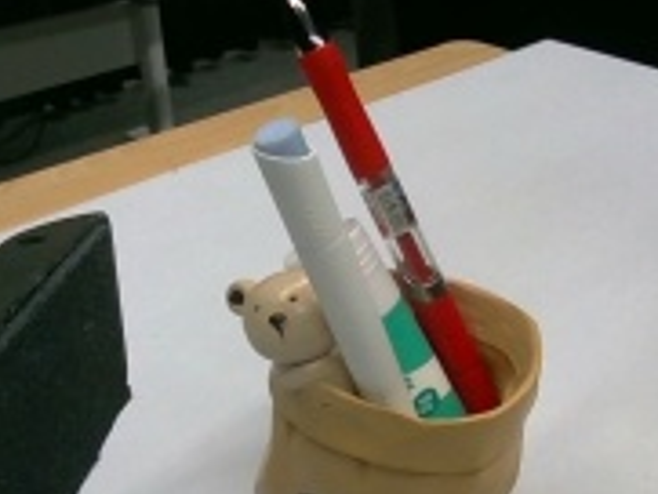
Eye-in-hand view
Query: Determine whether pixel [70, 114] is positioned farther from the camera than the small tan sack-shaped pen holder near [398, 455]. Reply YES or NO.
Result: YES
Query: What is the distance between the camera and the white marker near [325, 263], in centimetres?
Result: Around 18.3 cm
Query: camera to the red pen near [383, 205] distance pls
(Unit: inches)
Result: Around 9.2 in
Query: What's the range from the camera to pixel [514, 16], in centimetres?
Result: Around 141.2 cm
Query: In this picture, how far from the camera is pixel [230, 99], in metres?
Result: Around 2.364 m
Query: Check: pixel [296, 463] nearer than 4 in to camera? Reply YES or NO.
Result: NO
